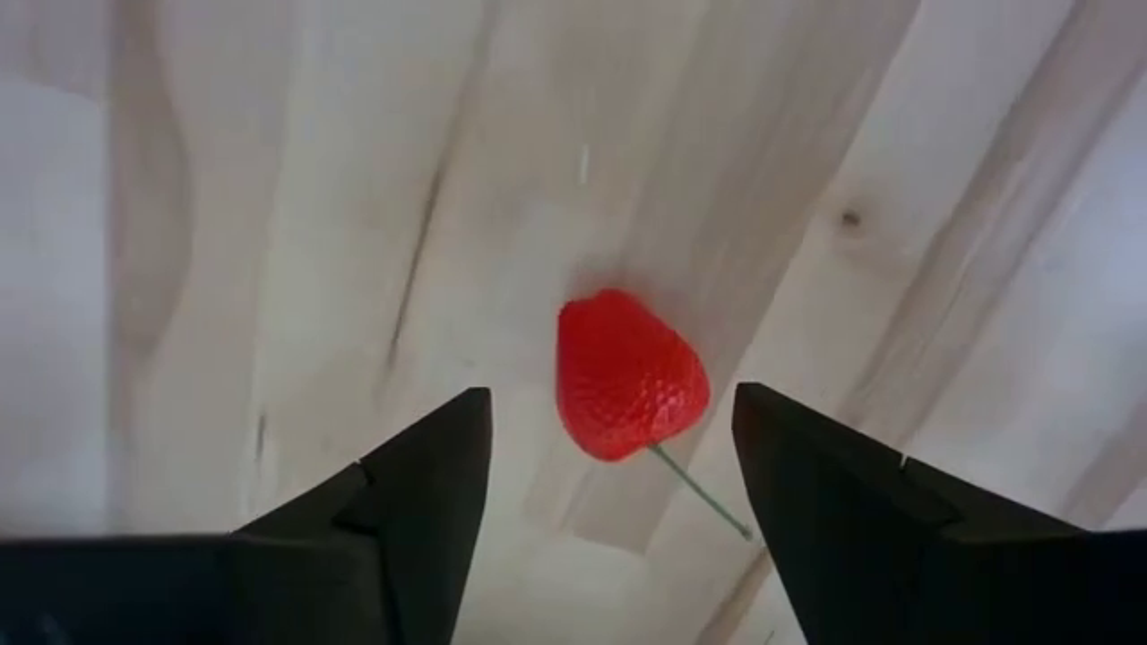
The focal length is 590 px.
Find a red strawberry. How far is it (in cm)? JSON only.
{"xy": [631, 373], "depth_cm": 13.4}
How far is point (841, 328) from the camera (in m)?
0.159
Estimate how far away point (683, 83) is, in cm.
13.7
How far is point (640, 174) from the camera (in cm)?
14.6
